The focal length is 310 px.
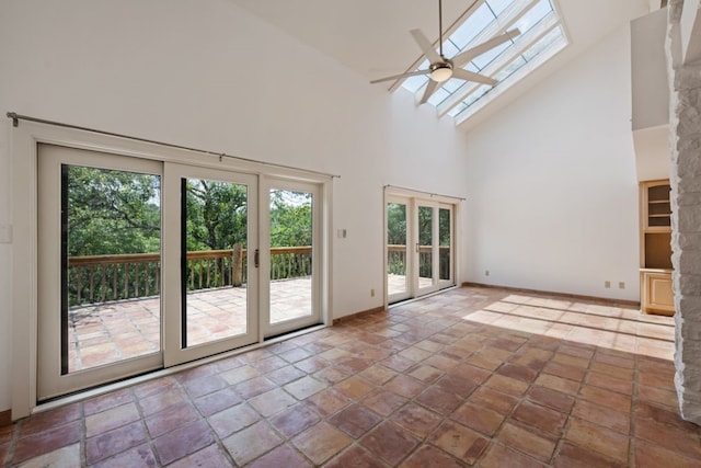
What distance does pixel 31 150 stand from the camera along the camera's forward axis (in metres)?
2.20

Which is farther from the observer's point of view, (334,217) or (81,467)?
(334,217)

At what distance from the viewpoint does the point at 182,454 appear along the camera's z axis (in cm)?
183

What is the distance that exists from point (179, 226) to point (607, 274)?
6.82 meters

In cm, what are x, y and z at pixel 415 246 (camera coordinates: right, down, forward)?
(123, 23, 588)

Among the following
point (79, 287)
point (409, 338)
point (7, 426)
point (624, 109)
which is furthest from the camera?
point (624, 109)

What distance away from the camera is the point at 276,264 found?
12.6 ft

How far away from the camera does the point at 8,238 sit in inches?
84.4

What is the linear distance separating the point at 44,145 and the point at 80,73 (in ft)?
2.00

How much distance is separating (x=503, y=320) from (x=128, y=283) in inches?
181

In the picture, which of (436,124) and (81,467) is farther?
(436,124)

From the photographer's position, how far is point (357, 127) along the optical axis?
463cm

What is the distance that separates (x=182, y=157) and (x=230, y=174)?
0.52 metres

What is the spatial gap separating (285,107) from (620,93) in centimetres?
579

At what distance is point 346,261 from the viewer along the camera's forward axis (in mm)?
4496

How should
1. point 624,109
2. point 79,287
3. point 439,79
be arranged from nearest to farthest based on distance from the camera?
point 79,287
point 439,79
point 624,109

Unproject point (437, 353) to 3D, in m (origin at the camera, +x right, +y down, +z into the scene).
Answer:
(0.93, 1.27, 3.30)

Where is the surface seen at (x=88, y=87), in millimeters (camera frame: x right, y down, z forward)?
(-2042, -1142, 2414)

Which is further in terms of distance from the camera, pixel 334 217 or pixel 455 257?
pixel 455 257

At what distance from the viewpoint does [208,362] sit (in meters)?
3.07

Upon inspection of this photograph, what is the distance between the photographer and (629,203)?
5.33m

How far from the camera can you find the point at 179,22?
9.41 ft

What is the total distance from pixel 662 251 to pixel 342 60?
19.5 ft
